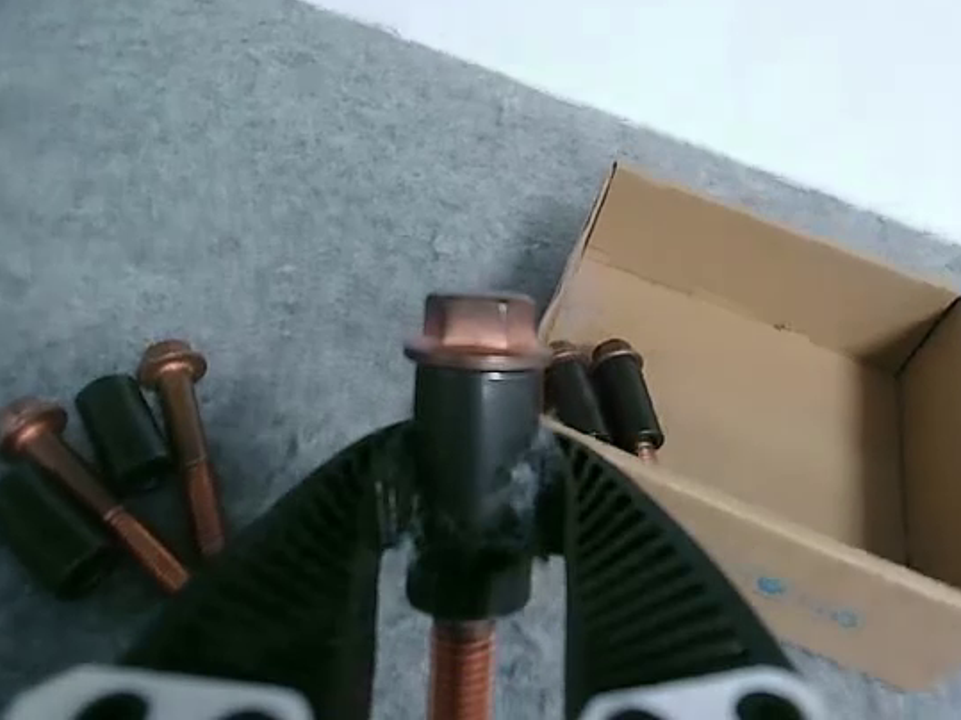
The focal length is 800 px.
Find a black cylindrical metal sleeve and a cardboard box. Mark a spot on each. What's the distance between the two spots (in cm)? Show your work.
Black cylindrical metal sleeve: at (129, 444), depth ~ 23.1 cm
Cardboard box: at (813, 373), depth ~ 34.0 cm
Offset in the image plane ~ 23.6 cm
Depth offset = 34.0 - 23.1 = 10.9 cm
Distance = sqrt(offset in the image plane**2 + depth offset**2) = sqrt(23.6**2 + 10.9**2) = 26.0 cm
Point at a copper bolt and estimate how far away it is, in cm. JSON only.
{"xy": [172, 364], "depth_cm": 25.6}
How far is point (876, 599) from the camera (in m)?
0.223
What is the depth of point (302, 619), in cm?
8.3
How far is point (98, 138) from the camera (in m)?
0.345
